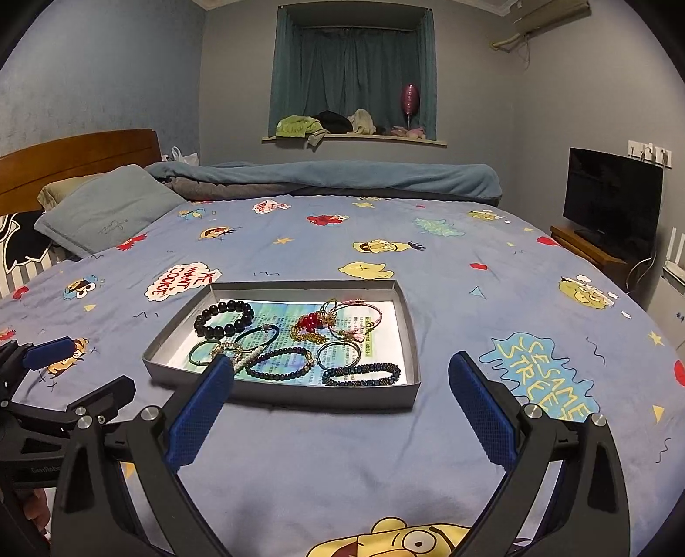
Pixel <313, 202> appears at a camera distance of 1067 millimeters.
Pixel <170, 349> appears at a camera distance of 282 millimeters.
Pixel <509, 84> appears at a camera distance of 1648 millimeters.
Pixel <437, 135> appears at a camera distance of 2006 millimeters.
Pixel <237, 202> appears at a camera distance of 1043 millimeters.
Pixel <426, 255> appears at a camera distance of 549 millimeters.
